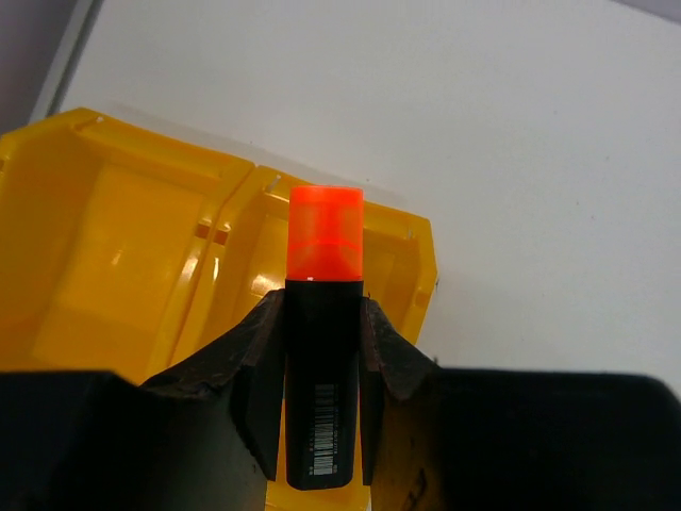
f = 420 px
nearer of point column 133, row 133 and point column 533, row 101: point column 133, row 133
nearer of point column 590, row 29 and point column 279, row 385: point column 279, row 385
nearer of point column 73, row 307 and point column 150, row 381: point column 150, row 381
